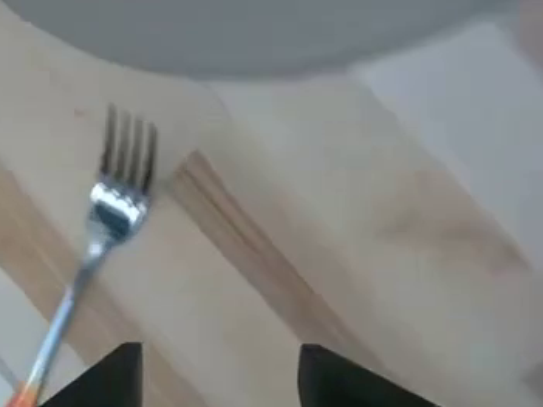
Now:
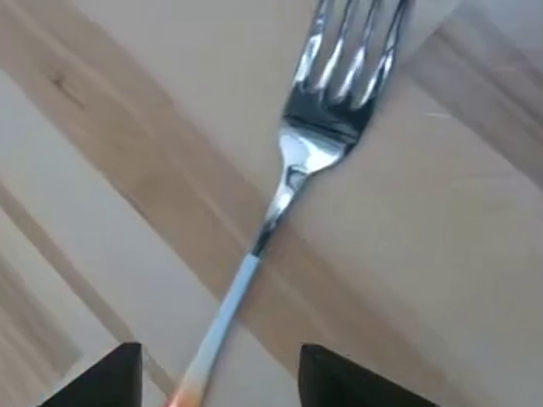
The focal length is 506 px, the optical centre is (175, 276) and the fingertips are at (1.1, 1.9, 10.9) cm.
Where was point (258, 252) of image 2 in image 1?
[74, 295]
